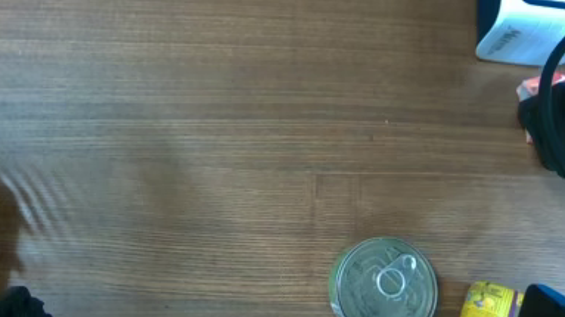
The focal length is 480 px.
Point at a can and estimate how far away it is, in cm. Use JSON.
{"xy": [382, 282], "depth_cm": 34.6}
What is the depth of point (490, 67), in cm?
43.1
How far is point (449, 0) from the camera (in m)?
0.444
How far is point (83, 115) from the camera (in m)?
0.387
